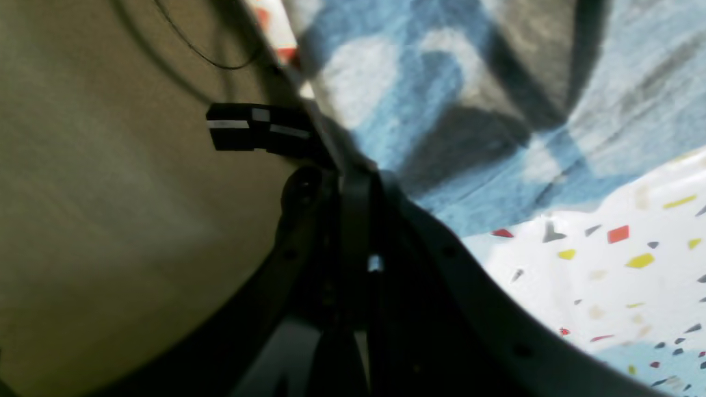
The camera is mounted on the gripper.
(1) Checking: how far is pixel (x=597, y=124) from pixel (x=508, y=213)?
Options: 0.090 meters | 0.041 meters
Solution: 0.041 meters
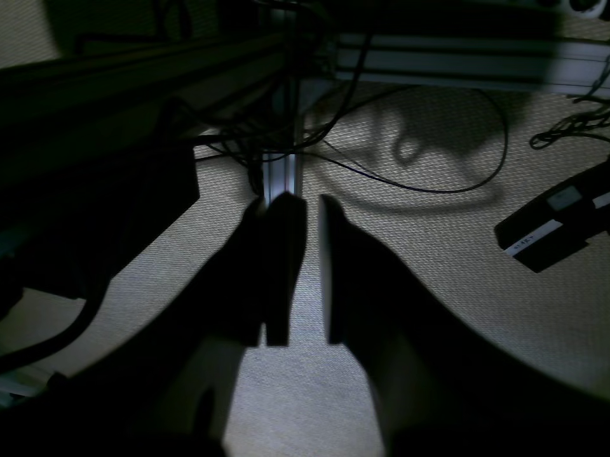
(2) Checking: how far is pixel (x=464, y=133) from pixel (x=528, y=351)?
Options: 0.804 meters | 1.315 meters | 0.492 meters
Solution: 0.492 meters
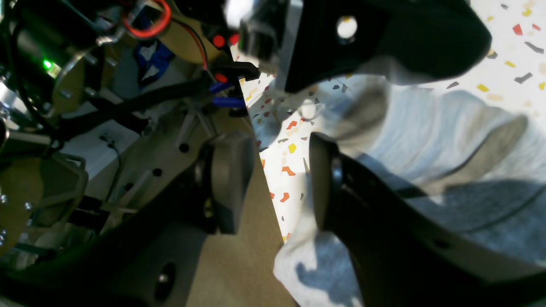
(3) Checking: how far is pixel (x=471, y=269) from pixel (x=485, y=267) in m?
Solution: 0.003 meters
